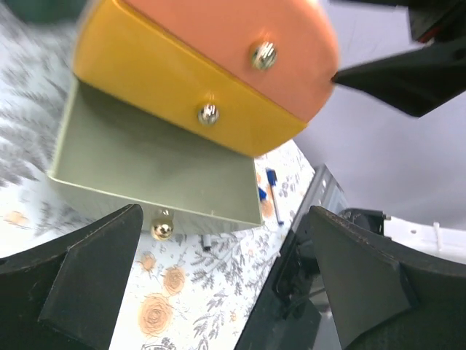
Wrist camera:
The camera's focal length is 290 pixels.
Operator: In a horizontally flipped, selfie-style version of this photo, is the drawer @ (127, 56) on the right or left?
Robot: right
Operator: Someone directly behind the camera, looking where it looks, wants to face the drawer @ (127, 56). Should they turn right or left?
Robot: left
